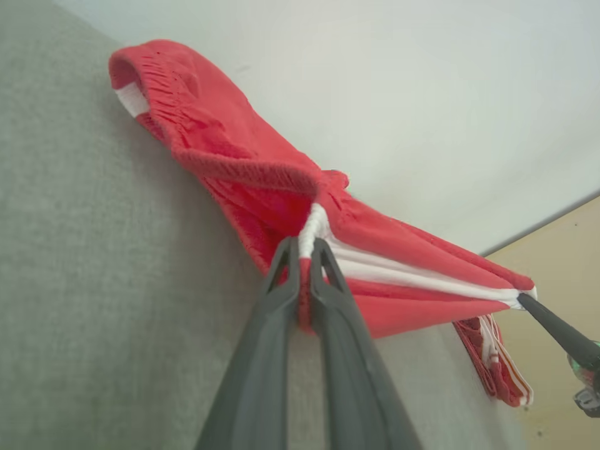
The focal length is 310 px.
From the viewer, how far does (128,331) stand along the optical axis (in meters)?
0.102

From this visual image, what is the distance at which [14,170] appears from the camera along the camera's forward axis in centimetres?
10.2

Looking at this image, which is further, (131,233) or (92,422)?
(131,233)

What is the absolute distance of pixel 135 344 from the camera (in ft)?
0.333

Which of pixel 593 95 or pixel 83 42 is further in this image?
pixel 593 95

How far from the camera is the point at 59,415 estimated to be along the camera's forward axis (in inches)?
2.98

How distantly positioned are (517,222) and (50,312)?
1339 millimetres

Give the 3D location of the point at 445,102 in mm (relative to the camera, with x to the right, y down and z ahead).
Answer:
(286, -240, 599)

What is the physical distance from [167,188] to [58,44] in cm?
10.1

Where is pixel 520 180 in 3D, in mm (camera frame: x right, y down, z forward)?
(652, -132, 894)

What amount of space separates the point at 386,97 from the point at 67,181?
54.7cm

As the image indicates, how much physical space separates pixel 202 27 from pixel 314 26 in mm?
153

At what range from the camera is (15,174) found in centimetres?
10.1

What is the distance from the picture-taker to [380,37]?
0.468m

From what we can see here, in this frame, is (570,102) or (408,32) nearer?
(408,32)

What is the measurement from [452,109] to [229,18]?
18.08 inches

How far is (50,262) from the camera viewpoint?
95mm

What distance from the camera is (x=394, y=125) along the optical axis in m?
0.611

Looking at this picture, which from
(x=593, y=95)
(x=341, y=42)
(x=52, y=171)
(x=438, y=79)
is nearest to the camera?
(x=52, y=171)

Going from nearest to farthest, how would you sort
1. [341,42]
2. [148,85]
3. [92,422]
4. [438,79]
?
[92,422]
[148,85]
[341,42]
[438,79]

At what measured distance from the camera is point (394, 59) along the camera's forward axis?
0.503 m

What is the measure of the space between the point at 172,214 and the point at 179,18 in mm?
352

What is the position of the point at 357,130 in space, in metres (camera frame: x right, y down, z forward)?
(0.113, -0.182, 0.592)
